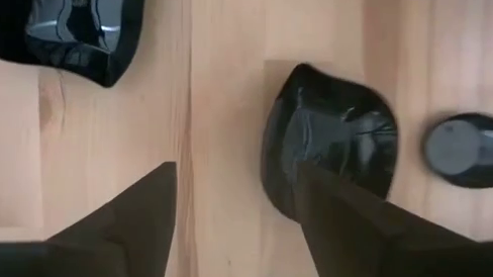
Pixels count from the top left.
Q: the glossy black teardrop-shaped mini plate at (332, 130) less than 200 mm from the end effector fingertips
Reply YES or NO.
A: YES
